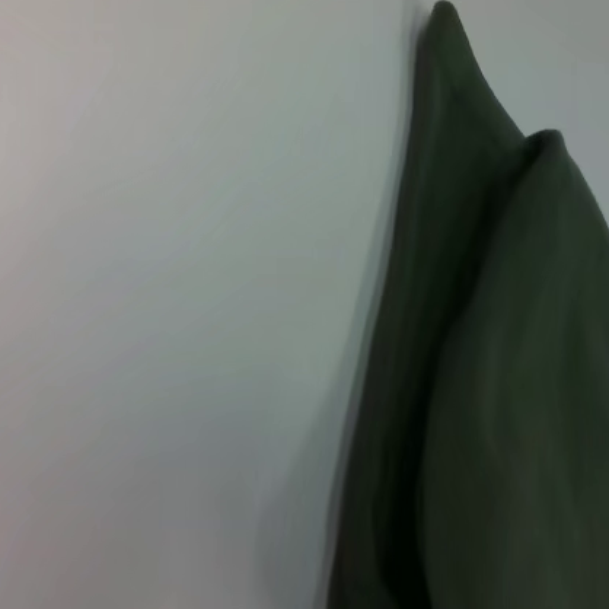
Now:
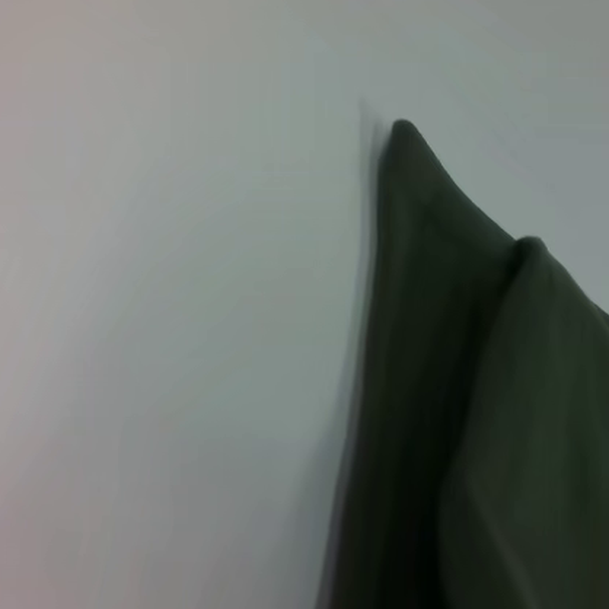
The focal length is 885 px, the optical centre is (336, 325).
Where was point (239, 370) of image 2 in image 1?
[292, 196]
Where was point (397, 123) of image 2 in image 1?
[438, 3]
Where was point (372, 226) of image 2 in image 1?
[407, 98]
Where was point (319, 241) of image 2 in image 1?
[363, 98]
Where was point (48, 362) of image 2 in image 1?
[137, 143]
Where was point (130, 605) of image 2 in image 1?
[196, 372]
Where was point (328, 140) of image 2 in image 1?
[376, 8]
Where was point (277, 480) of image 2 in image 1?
[318, 300]
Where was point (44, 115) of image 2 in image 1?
out of view
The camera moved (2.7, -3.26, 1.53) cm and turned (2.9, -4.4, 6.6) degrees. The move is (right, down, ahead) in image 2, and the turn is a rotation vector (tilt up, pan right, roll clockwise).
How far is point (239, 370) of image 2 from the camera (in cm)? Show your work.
Match in image 1: (292, 196)
Lens distortion: small
With the camera's turn undone = (292, 196) rotated by (-2.9, 4.4, -6.6) degrees = (348, 243)
Parallax in y = 243 - 370 = -127 px
Pixels from centre = 243 - 325 = -82 px
Depth = (focal length * move down - pixels from centre * move ahead) / parallax = (885 * (-3.26) - (-82) * 1.53) / (-127) = (-2885.1 - (-125.46)) / (-127) = -2759.64 / (-127) = 21.7 cm
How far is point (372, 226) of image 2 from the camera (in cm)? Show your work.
Match in image 1: (407, 98)
Lens distortion: small
With the camera's turn undone = (407, 98) rotated by (-2.9, 4.4, -6.6) degrees = (451, 133)
Parallax in y = 133 - 226 = -93 px
Pixels from centre = 133 - 325 = -192 px
Depth = (focal length * move down - pixels from centre * move ahead) / parallax = (885 * (-3.26) - (-192) * 1.53) / (-93) = (-2885.1 - (-293.76)) / (-93) = -2591.34 / (-93) = 27.9 cm
